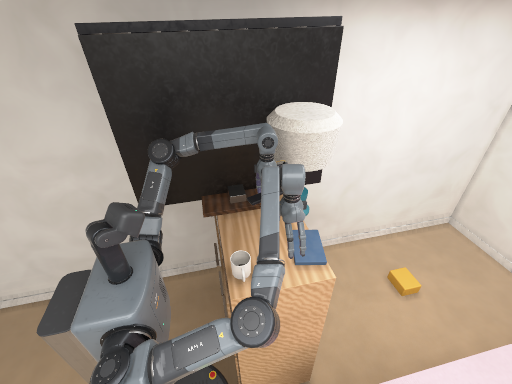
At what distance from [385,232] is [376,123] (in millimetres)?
1430

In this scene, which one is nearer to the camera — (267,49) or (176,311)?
(267,49)

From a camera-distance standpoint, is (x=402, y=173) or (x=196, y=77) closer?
(x=196, y=77)

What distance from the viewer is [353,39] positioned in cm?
172.0

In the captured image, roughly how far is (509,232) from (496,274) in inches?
17.05

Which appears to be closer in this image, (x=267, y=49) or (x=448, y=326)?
(x=267, y=49)

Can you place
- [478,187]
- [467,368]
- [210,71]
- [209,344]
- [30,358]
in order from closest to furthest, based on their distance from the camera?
[209,344], [210,71], [467,368], [30,358], [478,187]

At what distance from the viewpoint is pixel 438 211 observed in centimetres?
300.6

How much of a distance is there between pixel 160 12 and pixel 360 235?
2.715 metres

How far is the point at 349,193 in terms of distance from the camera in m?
2.518

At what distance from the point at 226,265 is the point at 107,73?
3.383 ft

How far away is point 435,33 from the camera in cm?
182.1

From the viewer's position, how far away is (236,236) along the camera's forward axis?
1.369 metres

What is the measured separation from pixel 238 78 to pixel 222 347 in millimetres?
1163

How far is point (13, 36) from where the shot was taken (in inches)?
52.63

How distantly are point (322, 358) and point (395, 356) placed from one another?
1.824 feet

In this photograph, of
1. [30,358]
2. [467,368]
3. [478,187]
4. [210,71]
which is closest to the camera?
[210,71]

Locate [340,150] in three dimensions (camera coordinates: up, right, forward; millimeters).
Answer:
(359, 730, 2205)

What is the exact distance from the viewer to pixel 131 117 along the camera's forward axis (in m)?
1.274

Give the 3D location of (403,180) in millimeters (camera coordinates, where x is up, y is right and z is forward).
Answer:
(116, 1494, 2584)

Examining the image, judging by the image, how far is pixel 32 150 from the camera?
1663 millimetres

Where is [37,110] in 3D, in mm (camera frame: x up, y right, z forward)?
(494, -1323, 1545)

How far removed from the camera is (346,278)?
251.6 centimetres
